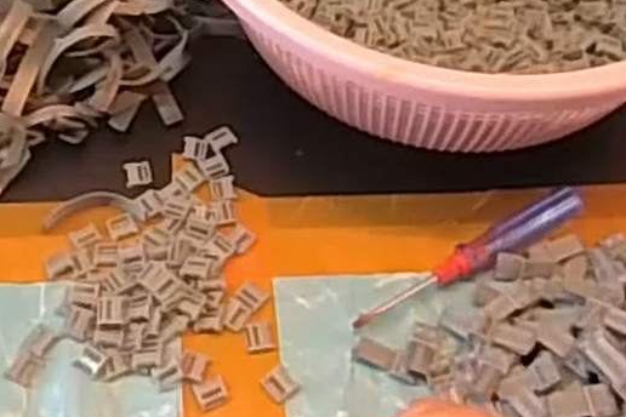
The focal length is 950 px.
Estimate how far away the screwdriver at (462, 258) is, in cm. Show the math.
Opposite edges: (354, 327), (581, 195)
Real size across the line of sight ≈ 11.6 cm
Size in the image = sqrt((581 - 354)^2 + (327 - 195)^2) = 263 px
Distance = focal length * real size / size in the image = 950 * 11.6 / 263 = 41.9 cm
